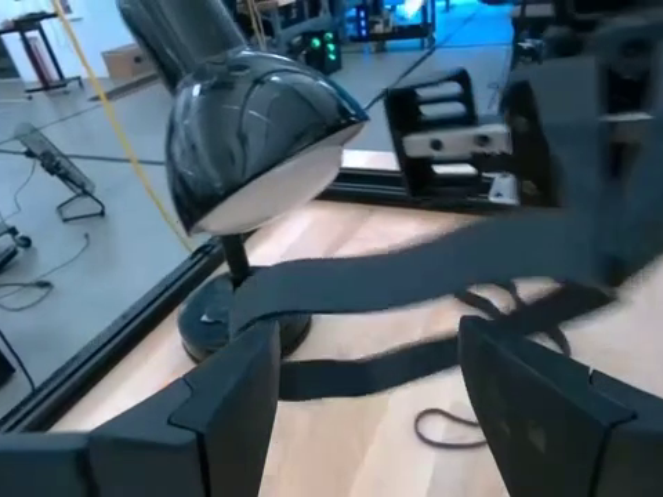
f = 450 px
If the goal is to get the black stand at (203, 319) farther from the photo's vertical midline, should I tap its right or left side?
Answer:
right
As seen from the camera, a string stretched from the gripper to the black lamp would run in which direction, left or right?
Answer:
left
